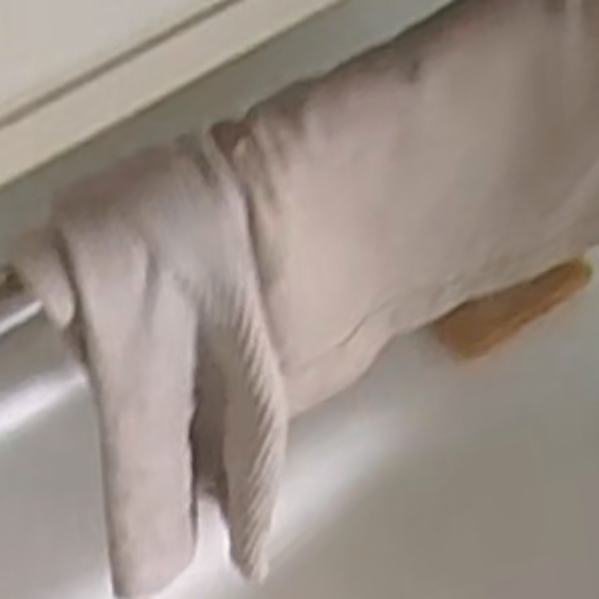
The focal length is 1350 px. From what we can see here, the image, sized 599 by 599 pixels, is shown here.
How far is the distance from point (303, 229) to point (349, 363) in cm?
9.2

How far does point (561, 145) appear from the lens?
434 millimetres

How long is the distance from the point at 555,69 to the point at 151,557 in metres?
0.212

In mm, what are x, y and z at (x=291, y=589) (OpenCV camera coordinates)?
(-4, 143, 658)

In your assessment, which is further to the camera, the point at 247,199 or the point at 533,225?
the point at 533,225

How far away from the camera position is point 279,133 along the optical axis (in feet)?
1.186

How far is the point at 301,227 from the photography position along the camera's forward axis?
38.0cm

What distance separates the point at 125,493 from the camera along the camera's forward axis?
1.379ft

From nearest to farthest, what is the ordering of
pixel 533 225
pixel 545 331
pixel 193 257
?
pixel 193 257
pixel 533 225
pixel 545 331

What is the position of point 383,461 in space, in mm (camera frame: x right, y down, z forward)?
(40, 78, 645)

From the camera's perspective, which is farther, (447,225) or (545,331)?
(545,331)

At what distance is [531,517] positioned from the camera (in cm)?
62.6

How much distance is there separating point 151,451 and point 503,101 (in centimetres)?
15.0

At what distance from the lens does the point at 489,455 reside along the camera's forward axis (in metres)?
0.630

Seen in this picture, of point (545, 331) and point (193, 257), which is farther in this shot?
point (545, 331)

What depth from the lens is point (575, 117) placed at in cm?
42.6

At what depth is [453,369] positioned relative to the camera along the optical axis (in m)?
0.628

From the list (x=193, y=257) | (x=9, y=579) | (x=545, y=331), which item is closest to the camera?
(x=193, y=257)

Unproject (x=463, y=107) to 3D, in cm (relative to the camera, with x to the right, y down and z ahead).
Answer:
(4.7, -5.5, 38.9)

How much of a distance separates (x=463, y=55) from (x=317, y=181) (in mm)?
55

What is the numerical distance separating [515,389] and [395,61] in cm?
27.8

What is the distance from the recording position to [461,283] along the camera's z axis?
48.0 centimetres
